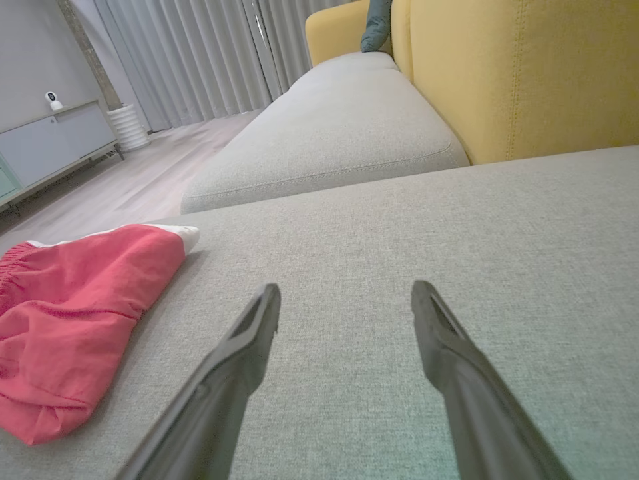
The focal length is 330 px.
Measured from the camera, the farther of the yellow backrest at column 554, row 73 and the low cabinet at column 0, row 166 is the low cabinet.
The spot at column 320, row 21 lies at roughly 8 ft from the camera.
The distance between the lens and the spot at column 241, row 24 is 11 ft.
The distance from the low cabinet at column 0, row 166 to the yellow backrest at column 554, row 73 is 9 ft.
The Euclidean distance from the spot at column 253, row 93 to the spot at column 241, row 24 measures 2 ft.
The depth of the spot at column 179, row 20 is 11 ft.
